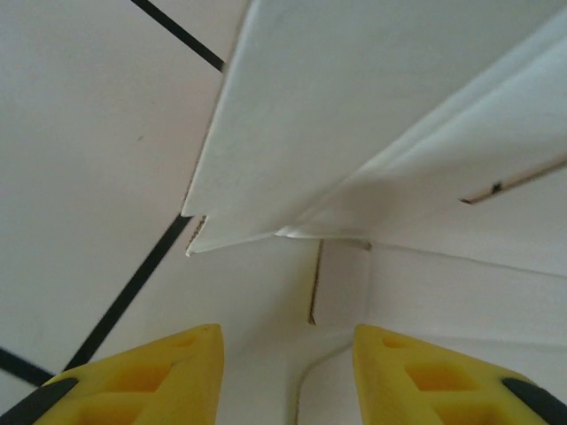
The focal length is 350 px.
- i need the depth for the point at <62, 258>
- approx. 0.090 meters
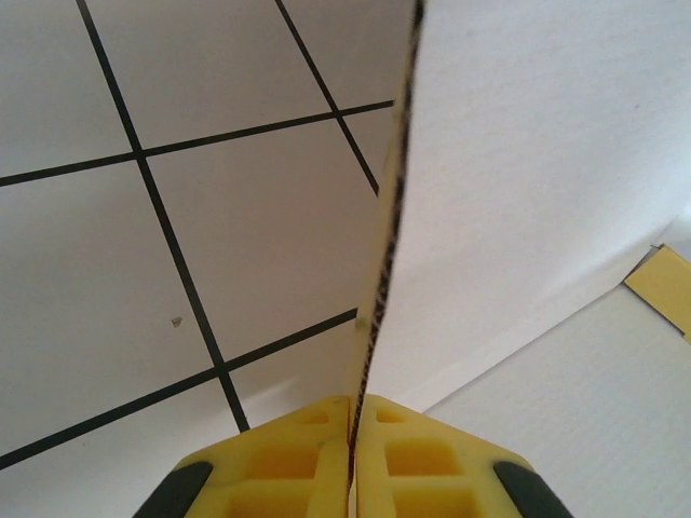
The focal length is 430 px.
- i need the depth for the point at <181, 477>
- approx. 0.060 meters
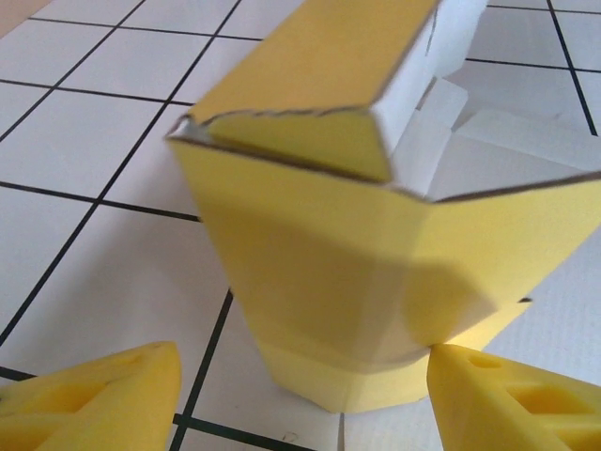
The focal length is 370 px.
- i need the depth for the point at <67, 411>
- approx. 0.072 meters
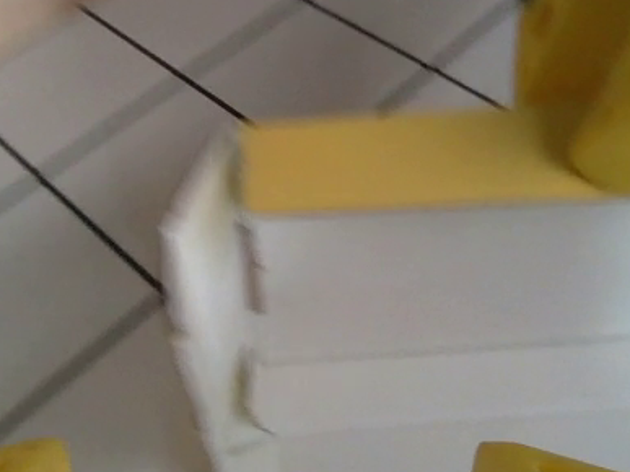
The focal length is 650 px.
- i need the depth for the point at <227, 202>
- approx. 0.181 meters
